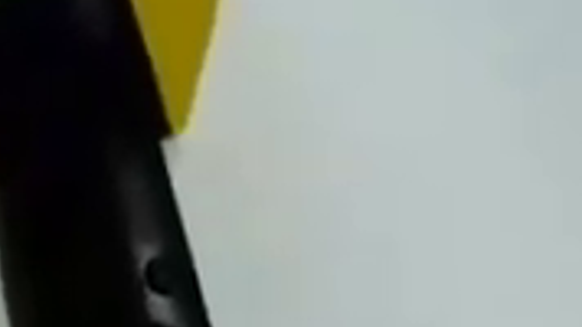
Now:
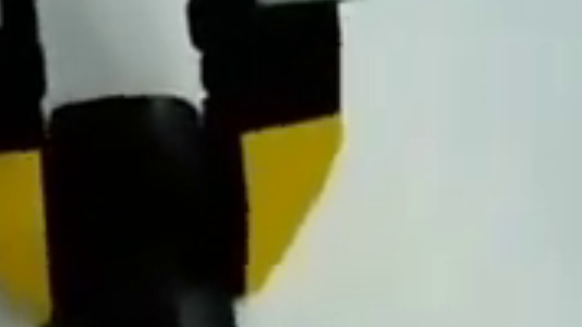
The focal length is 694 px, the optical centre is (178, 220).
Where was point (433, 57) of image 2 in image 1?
out of view
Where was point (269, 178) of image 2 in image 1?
[160, 13]
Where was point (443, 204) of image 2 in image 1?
[368, 31]
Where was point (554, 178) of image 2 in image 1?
out of view
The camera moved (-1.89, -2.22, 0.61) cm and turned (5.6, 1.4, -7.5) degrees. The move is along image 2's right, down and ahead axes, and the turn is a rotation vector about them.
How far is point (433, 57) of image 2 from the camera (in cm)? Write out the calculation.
Same point in image 1: out of view, so can't triangulate
Depth by eye ≈ 19.7 cm
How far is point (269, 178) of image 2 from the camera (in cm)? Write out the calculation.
Same point in image 1: (160, 13)
Lens distortion: too large to triangulate
Depth by eye ≈ 12.8 cm
